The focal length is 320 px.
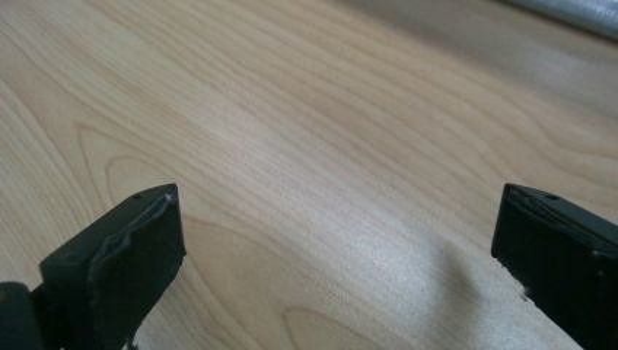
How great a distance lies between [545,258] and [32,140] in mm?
201

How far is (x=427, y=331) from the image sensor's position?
0.327 ft

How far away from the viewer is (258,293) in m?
0.108

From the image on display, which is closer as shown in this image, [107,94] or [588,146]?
[588,146]

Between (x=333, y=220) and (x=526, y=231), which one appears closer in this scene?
(x=526, y=231)

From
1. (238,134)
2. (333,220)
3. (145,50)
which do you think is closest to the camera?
(333,220)

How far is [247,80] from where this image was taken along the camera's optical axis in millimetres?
158

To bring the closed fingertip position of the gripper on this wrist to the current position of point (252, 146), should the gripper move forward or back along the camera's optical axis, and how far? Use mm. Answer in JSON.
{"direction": "forward", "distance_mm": 26}

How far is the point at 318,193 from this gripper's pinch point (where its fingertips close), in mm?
14

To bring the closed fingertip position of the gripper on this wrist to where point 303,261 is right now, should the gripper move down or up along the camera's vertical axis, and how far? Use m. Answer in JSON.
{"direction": "down", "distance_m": 0.024}

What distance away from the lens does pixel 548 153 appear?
0.128 meters

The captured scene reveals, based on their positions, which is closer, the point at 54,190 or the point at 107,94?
the point at 54,190

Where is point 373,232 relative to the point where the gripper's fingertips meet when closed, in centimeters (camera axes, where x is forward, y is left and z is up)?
(0.4, -1.5, -1.5)

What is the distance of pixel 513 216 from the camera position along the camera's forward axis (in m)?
0.080

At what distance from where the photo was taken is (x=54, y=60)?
0.175 m

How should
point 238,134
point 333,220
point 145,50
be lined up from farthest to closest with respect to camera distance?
point 145,50 → point 238,134 → point 333,220

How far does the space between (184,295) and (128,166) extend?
63mm

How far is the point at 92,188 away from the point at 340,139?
0.350 ft

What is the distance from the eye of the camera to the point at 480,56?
158mm

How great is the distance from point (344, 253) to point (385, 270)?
15 mm

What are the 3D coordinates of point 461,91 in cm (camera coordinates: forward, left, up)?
(14.7, -7.1, 3.9)

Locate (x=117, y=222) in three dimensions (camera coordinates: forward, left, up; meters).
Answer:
(0.066, 0.040, -0.010)

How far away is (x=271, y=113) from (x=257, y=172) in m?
0.032

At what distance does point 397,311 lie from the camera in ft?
0.338

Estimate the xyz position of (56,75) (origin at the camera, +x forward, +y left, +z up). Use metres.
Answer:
(0.169, 0.136, 0.053)

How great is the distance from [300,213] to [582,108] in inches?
5.19

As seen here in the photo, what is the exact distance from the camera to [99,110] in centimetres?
15.4
